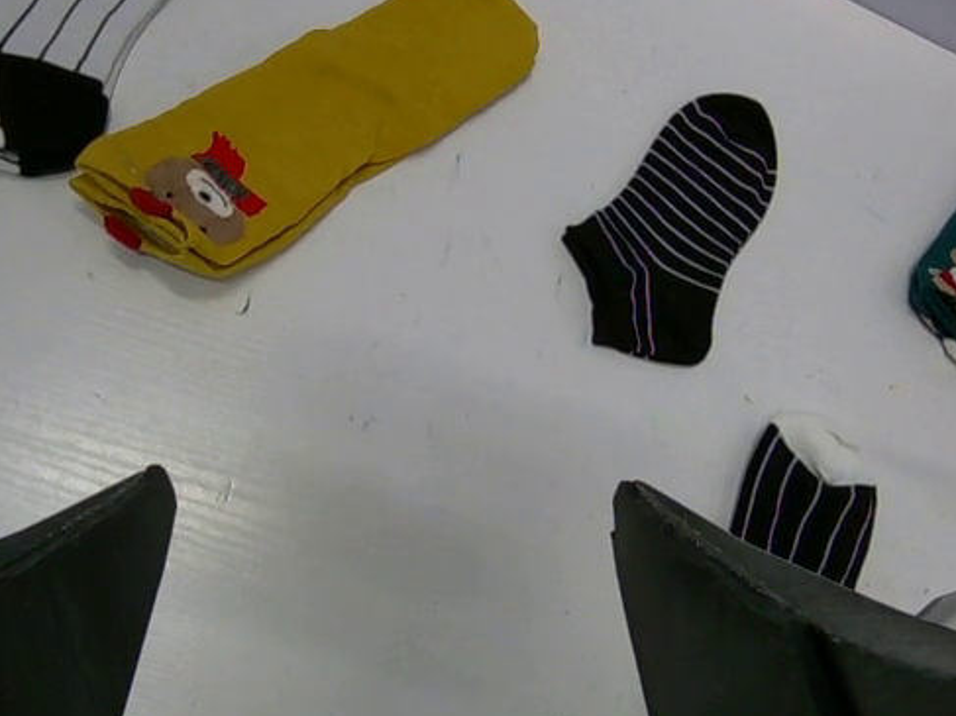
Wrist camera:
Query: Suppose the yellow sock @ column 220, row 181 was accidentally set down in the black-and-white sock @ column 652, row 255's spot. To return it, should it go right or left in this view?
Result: left
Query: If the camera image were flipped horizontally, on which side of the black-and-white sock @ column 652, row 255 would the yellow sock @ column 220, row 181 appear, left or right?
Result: right
